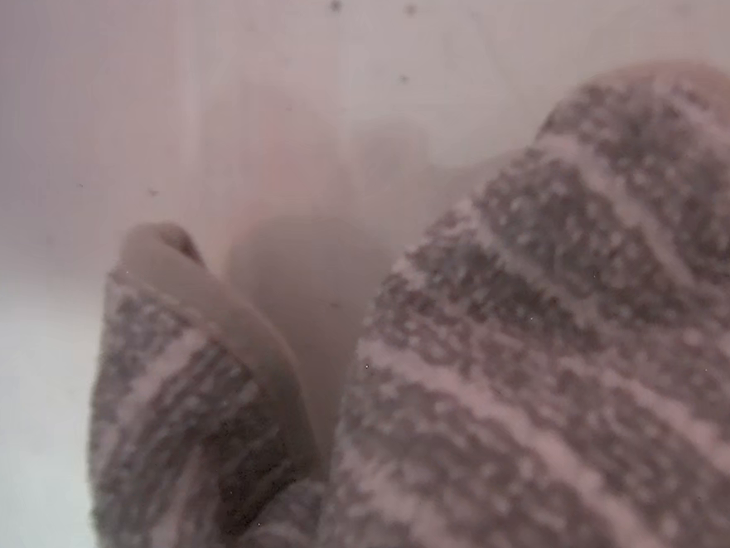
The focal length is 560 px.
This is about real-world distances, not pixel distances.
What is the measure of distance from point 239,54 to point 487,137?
0.06 m

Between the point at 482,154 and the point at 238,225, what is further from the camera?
the point at 238,225

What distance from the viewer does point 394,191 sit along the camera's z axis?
11.2cm

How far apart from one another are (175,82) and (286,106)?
29 millimetres

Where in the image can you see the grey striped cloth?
(640,463)

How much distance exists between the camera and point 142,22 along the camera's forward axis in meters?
0.13

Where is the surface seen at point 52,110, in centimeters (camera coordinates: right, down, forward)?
(-7.5, -3.6, 14.7)

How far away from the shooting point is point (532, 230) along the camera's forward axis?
0.07 metres

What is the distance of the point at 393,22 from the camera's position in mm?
108

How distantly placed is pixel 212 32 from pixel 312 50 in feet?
0.08

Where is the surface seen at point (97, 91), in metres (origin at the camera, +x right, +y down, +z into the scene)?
(-0.061, -0.039, 0.140)

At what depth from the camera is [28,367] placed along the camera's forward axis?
0.535 ft

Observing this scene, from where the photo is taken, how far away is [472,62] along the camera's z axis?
0.10m

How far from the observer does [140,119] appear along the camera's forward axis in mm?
136

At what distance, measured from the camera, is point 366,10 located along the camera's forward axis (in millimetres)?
110

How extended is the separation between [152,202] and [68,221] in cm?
2.8
